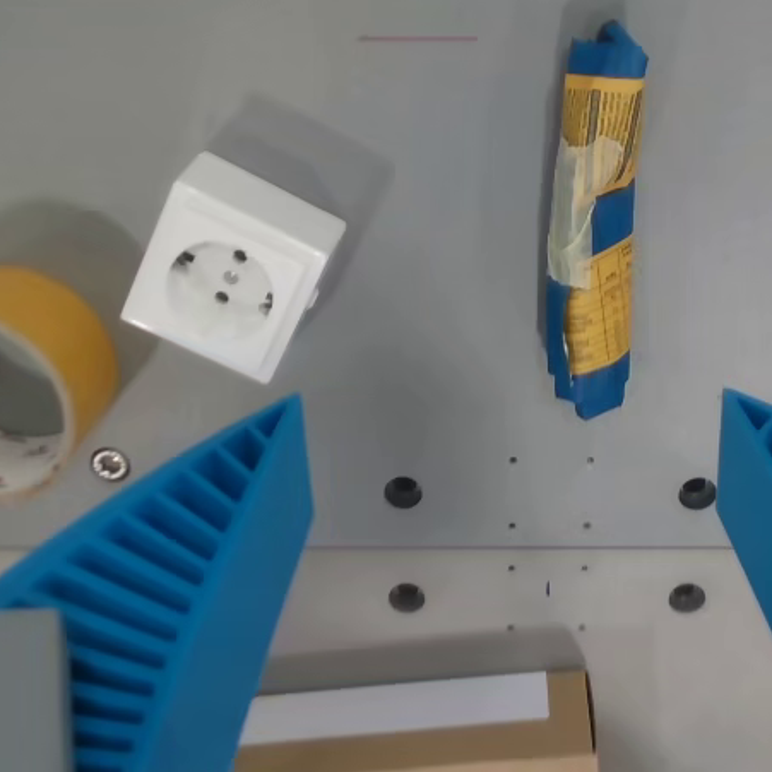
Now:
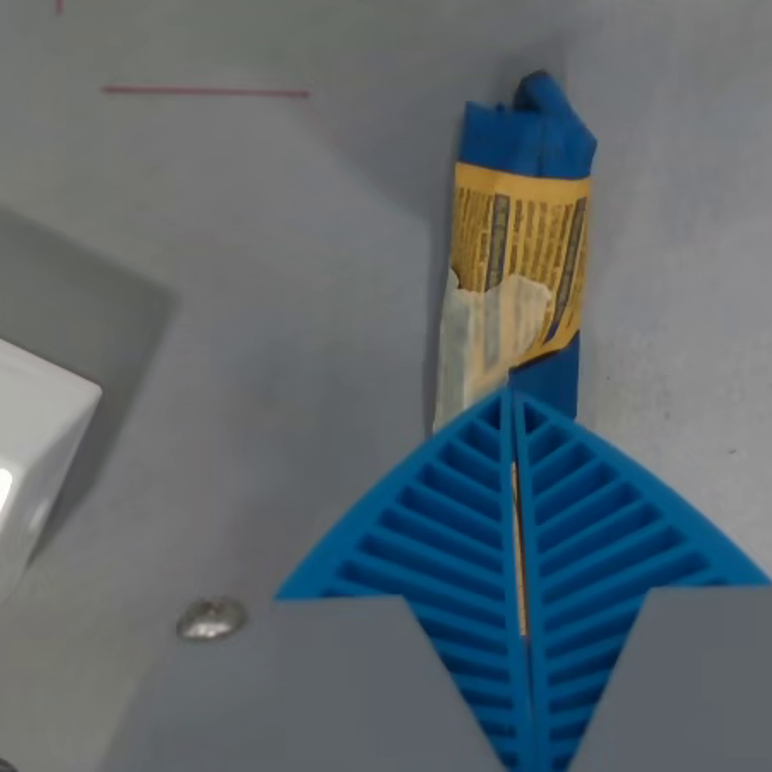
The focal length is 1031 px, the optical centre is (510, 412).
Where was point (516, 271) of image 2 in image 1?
[602, 134]
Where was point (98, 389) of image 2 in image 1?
[344, 224]
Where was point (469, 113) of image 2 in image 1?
[573, 44]
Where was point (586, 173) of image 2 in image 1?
[643, 75]
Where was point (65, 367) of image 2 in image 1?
[325, 210]
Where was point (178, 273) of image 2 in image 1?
[396, 148]
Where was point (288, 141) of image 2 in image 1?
[464, 65]
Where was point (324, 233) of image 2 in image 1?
[482, 121]
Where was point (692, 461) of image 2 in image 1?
[704, 262]
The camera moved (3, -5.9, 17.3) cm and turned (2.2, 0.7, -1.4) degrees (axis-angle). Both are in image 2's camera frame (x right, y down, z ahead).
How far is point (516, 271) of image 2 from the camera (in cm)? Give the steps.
In image 1: (602, 134)
Lens distortion: small
With the camera's turn undone = (602, 134) rotated by (-2.2, -0.7, 1.4) degrees = (595, 178)
Shift in y = 178 - 271 = -93 px
Pixels from centre = 178 - 412 = -234 px
Depth = (focal length * move down - pixels from centre * move ahead) / shift = (1031 * (-5.9) - (-234) * 17.3) / (-93) = (-6082.9 - (-4048.2)) / (-93) = -2034.7 / (-93) = 21.9 cm
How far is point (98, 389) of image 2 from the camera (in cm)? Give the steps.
In image 1: (344, 224)
Lens distortion: small
With the camera's turn undone = (344, 224) rotated by (-2.2, -0.7, 1.4) degrees = (336, 260)
Shift in x = 336 - 98 = 238 px
Pixels from centre = 336 - 510 = -174 px
Depth = (focal length * move right - pixels from centre * move ahead) / shift = (1031 * 3 - (-174) * 17.3) / 238 = (3093 - (-3010.2)) / 238 = 6103.2 / 238 = 25.6 cm
